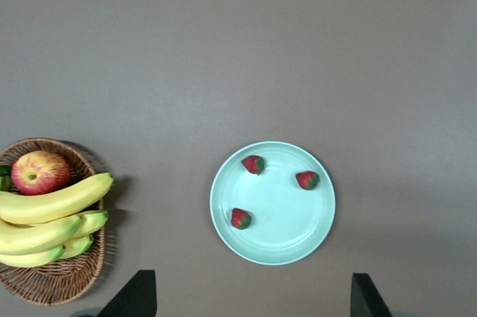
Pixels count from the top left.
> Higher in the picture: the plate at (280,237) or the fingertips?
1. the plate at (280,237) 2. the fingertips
1. the plate at (280,237)
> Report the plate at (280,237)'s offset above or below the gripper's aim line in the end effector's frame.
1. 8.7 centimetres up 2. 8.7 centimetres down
2. 8.7 centimetres down
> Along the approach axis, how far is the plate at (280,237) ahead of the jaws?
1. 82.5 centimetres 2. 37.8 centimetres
2. 37.8 centimetres
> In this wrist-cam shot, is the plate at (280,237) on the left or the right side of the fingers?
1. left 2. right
2. right
